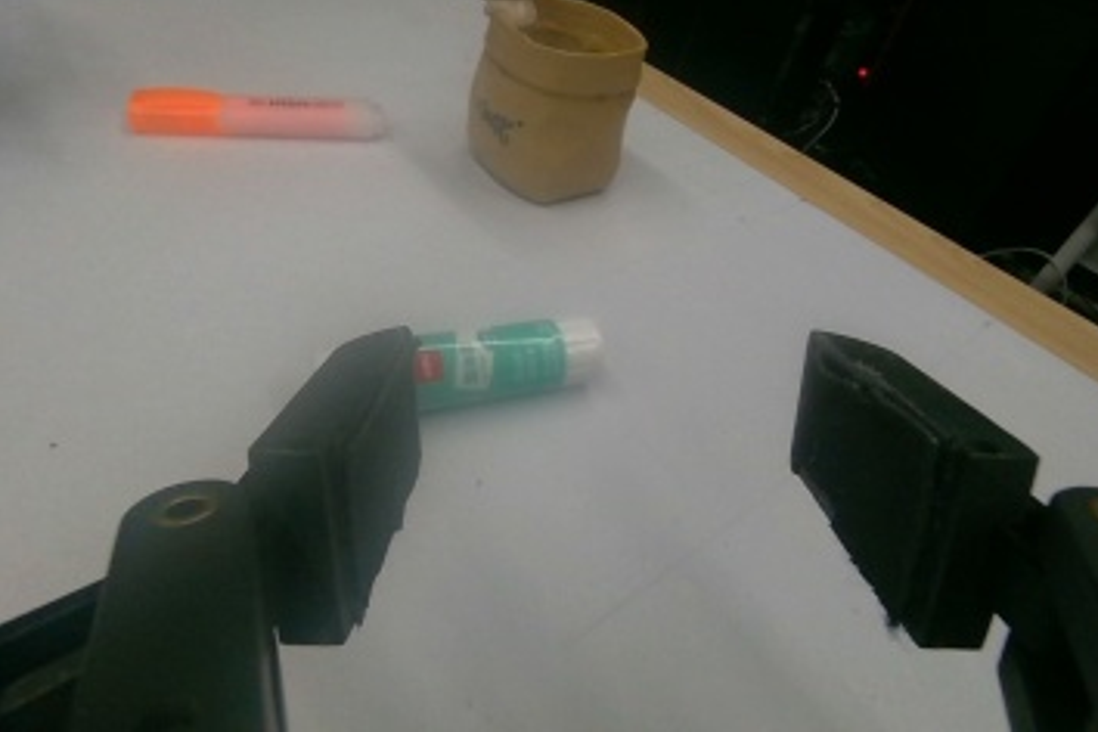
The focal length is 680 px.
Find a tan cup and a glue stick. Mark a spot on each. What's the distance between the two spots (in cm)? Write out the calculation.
Tan cup: pixel (559, 103), depth ≈ 30.7 cm
Glue stick: pixel (510, 361), depth ≈ 22.4 cm
Gap in the image plane ≈ 11.8 cm
Depth gap = 30.7 − 22.4 = 8.3 cm
Distance = √(gap in the image plane² + depth gap²) = √(11.8² + 8.3²) = 14.4 cm
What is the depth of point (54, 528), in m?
0.178
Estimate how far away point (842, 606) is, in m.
0.202
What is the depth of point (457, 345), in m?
0.220
